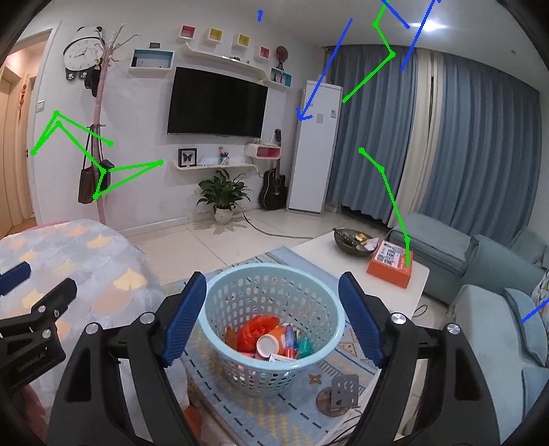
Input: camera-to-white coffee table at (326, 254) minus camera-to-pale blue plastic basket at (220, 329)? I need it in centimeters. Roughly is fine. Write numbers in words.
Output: Sixty-four centimetres
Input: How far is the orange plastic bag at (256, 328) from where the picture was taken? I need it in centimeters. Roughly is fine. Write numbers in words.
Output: Forty-four centimetres
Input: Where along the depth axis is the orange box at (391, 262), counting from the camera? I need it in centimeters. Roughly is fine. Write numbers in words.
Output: Ninety centimetres
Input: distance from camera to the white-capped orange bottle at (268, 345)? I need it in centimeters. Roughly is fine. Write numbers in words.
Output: Thirty-nine centimetres
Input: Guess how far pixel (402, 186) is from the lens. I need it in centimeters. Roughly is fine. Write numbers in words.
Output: Two hundred fourteen centimetres
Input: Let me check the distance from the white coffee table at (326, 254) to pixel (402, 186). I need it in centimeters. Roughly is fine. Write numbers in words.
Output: One hundred seventy-five centimetres
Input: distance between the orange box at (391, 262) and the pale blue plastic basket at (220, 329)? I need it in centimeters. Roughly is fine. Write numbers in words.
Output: Eighty-four centimetres
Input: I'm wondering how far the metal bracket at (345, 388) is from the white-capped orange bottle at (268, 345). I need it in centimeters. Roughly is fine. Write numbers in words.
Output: Twenty-one centimetres
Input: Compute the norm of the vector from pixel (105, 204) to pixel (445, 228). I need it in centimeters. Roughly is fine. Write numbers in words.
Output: Three hundred eighteen centimetres
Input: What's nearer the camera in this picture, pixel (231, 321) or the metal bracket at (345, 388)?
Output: The metal bracket at (345, 388)
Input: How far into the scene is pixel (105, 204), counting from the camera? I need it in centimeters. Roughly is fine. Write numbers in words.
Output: One hundred thirty-seven centimetres
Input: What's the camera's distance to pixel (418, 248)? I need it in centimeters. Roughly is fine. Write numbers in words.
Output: One hundred twenty-nine centimetres
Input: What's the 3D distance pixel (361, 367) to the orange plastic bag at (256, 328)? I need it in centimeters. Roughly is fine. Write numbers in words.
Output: Thirty-four centimetres
